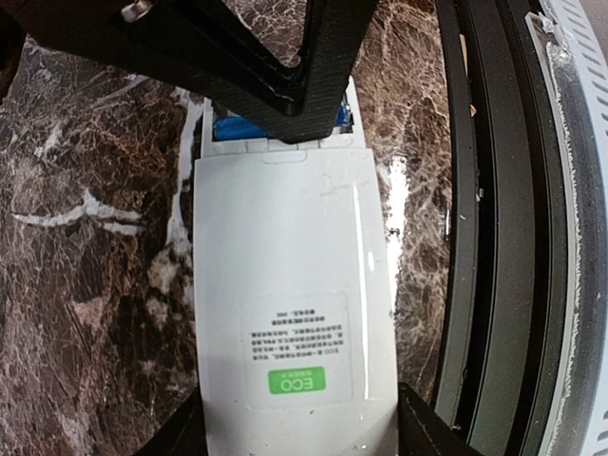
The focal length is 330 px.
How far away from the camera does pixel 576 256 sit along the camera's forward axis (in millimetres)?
99

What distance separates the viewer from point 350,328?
83 mm

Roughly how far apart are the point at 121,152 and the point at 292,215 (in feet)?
0.25

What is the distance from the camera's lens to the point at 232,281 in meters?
0.09

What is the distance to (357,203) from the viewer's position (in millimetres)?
92

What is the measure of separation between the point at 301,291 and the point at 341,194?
3.0 cm

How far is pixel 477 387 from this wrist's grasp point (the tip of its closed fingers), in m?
0.06

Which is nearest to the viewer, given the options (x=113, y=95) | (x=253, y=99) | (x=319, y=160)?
(x=253, y=99)

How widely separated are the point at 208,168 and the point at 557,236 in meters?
0.14

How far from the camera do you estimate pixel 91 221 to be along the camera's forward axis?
0.353 ft

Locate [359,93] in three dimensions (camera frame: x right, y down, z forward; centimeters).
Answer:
(2.4, -5.2, 11.6)

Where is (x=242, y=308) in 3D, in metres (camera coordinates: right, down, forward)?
(-0.014, 0.021, 0.085)

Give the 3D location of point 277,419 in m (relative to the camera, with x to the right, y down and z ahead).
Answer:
(-0.005, 0.051, 0.077)

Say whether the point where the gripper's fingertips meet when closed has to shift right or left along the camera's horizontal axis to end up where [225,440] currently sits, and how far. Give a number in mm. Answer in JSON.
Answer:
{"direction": "left", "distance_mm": 22}

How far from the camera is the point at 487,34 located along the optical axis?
0.12 metres

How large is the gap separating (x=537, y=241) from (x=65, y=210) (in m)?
0.19

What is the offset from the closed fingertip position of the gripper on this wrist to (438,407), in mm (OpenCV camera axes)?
(47, 8, 2)

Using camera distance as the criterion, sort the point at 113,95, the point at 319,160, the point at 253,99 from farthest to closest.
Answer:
the point at 113,95 → the point at 319,160 → the point at 253,99

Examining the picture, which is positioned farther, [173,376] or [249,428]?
[173,376]

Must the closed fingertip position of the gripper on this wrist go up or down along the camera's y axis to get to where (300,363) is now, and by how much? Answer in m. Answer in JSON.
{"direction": "up", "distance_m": 0.019}

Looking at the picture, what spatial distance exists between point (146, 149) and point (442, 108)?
11.7cm

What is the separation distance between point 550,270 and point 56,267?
0.649 feet

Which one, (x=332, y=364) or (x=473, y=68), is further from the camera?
(x=473, y=68)

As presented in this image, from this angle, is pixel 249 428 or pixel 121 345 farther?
pixel 121 345

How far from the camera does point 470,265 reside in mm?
104

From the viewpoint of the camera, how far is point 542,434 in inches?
3.52

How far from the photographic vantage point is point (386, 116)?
0.376 ft
